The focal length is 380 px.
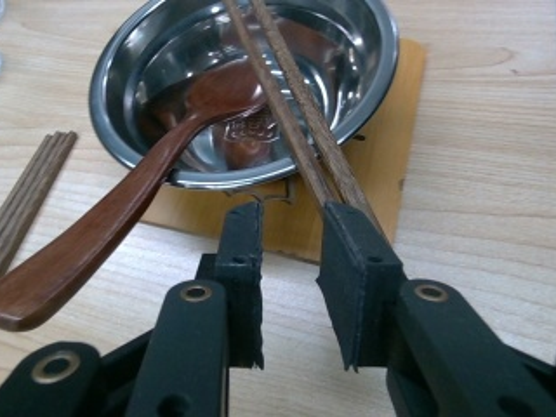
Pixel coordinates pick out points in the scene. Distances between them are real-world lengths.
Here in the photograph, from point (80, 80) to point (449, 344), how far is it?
0.269 m

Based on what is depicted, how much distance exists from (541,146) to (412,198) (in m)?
0.064

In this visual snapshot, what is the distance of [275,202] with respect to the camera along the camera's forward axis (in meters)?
0.179

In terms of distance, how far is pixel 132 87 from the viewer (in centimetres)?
18.2

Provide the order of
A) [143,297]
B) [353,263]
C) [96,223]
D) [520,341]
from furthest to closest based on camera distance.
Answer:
[143,297], [520,341], [96,223], [353,263]

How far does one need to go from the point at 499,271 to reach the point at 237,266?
0.417 ft

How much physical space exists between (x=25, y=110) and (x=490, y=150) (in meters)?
0.278

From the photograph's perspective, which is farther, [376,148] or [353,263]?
[376,148]

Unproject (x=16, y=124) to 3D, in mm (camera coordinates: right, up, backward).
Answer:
(-171, 55, -237)

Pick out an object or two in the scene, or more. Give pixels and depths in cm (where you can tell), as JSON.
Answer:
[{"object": "steel bowl", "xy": [153, 52], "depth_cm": 19.3}, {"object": "chopsticks", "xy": [313, 113]}]

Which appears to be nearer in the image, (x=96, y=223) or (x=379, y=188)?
(x=96, y=223)

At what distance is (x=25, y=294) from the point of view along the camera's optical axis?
82 mm

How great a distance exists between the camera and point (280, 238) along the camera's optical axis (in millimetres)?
171

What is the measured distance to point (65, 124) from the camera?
230mm

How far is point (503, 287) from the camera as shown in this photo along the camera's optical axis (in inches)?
6.01

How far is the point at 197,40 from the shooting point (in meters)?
0.204

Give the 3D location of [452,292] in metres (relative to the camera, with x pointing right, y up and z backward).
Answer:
(0.033, -0.016, -0.072)

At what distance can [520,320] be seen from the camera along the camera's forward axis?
14.6 centimetres
